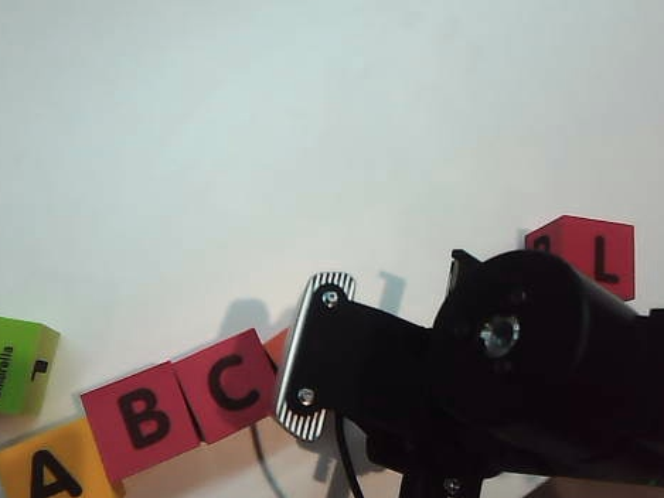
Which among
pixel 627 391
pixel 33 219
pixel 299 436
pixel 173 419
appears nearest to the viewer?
pixel 627 391

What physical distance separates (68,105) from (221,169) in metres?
0.109

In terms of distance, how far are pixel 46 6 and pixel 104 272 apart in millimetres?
192

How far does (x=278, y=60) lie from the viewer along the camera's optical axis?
47.0cm

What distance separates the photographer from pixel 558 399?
0.195 metres

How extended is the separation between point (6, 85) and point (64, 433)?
0.238m

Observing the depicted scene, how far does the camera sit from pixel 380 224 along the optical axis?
455mm

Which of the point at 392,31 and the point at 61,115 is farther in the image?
the point at 392,31

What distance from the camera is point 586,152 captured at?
50.3 centimetres

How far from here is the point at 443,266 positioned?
45.7cm

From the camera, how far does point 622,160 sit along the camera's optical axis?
19.96 inches

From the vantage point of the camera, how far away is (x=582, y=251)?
0.424 meters

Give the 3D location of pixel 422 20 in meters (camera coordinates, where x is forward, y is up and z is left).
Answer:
(0.502, 0.174, -0.069)

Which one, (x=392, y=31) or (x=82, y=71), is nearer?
(x=82, y=71)

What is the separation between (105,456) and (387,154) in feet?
0.901

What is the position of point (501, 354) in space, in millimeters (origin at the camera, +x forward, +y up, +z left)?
(208, -34, -54)

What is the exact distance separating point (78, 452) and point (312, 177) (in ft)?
0.761

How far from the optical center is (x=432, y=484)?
0.291 metres

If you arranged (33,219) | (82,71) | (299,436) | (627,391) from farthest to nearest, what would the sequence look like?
(82,71)
(33,219)
(299,436)
(627,391)

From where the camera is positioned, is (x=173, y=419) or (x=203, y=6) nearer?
(x=173, y=419)

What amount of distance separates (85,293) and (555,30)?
1.335 feet

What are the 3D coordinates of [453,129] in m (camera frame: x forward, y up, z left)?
(0.485, 0.089, -0.090)

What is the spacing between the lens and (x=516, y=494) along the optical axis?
16.82 inches
